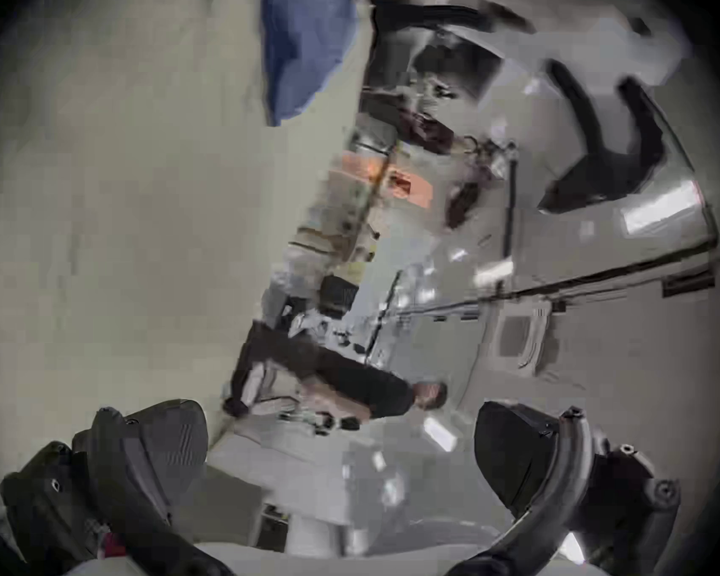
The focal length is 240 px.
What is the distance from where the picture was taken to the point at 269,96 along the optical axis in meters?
0.314

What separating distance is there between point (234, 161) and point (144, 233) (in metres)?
0.204

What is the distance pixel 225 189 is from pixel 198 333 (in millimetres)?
411

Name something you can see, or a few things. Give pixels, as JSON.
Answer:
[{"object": "shirt", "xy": [310, 37]}]

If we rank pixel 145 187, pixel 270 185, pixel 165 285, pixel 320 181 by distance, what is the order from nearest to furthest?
pixel 145 187, pixel 165 285, pixel 270 185, pixel 320 181

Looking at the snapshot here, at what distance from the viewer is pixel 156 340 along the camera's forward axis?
0.370 m

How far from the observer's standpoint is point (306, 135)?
561 millimetres

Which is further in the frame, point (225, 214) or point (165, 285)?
point (225, 214)

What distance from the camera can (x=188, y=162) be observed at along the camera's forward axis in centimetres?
25.0

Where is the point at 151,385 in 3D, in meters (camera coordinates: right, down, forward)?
(-0.485, 0.231, 0.390)

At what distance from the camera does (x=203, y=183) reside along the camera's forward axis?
310 mm

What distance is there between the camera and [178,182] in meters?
0.255

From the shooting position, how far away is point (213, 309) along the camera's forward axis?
0.596 meters

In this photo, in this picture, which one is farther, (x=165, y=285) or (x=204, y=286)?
(x=204, y=286)

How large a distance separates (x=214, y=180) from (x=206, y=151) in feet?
0.221

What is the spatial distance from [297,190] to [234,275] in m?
0.358

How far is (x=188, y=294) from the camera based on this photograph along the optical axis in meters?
0.432

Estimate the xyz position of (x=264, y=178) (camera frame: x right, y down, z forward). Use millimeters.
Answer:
(-223, -259, 500)
